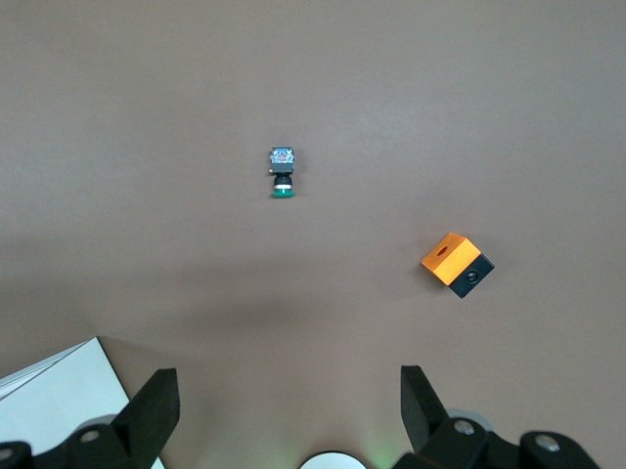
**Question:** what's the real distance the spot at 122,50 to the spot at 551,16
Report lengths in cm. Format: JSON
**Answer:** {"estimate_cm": 68.1}

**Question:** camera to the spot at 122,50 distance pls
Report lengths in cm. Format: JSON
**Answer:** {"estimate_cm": 60.6}

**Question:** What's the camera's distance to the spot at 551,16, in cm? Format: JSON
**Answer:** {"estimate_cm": 58.6}

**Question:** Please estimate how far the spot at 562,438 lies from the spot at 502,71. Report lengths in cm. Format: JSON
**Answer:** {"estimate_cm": 63.8}

